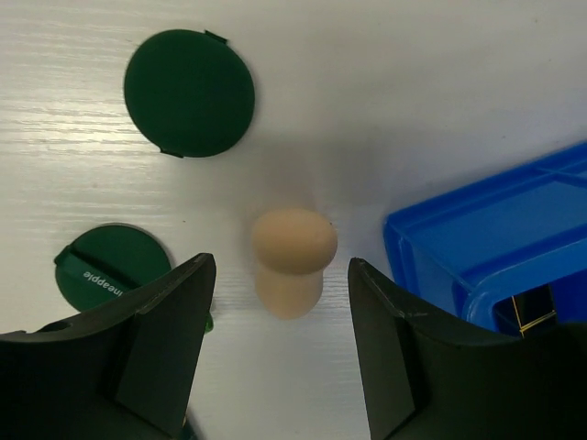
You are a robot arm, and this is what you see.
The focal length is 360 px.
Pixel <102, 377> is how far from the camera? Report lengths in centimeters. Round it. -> 6
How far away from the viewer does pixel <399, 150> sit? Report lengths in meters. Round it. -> 0.18
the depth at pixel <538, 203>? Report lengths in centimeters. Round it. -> 15
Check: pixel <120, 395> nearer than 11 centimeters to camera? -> Yep.
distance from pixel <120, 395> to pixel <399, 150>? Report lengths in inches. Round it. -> 6
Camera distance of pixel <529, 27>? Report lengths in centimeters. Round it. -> 17
